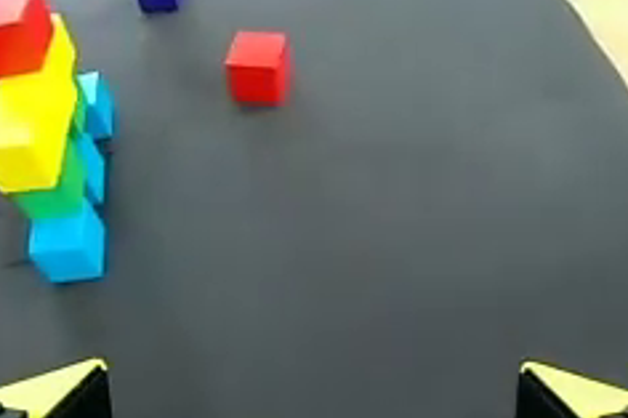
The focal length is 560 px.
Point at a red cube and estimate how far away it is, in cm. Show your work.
Pixel: (259, 62)
Edges: (258, 33), (258, 105)
Size in pixels = 105 - 33 = 72 px
Real size ≈ 4.3 cm
Distance = focal length · real size / size in pixels = 560 · 4.3 / 72 = 33.4 cm
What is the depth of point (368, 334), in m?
0.249
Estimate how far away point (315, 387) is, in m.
0.235
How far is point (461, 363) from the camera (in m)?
0.237
